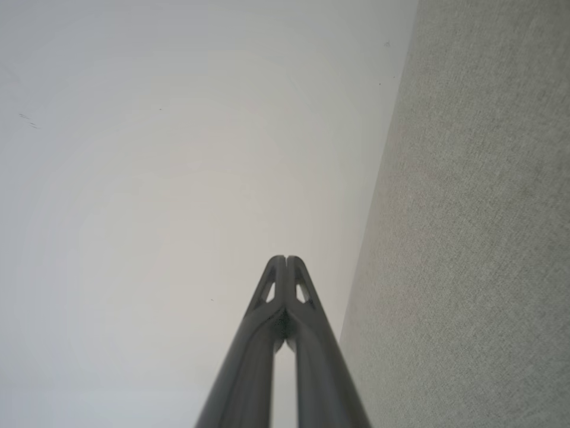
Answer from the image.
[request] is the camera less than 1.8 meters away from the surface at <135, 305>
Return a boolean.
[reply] true
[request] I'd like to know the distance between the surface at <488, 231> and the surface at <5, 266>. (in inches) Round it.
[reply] 36
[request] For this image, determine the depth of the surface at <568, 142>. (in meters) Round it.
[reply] 0.12
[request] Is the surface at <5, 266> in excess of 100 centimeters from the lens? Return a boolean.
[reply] false
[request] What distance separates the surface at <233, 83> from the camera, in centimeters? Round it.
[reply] 54
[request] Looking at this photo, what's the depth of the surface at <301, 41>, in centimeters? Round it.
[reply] 51
